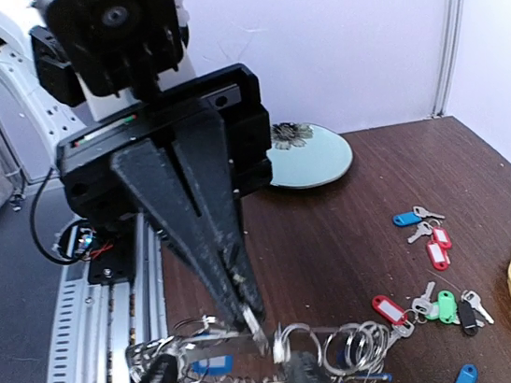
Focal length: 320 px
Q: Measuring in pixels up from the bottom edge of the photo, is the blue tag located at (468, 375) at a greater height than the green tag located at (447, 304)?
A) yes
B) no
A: B
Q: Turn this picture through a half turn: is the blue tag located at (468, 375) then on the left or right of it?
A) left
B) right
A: A
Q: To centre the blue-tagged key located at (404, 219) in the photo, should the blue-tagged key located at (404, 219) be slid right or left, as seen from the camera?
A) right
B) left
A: B
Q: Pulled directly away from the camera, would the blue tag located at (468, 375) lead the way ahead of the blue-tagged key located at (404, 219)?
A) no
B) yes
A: A
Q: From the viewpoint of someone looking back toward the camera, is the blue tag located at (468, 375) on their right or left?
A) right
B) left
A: B
